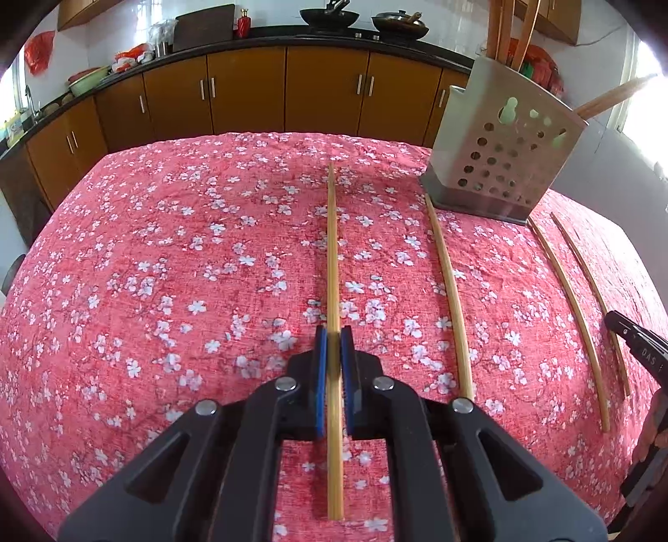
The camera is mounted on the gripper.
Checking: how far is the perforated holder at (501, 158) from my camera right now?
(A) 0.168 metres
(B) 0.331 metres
(A) 0.168 metres
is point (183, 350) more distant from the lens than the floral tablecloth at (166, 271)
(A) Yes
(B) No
(B) No
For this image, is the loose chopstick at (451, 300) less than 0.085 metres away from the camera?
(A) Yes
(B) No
(B) No
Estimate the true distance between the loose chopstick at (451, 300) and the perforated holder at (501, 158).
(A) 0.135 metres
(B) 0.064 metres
(A) 0.135 metres
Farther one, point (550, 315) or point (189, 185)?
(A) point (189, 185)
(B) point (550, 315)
(A) point (189, 185)
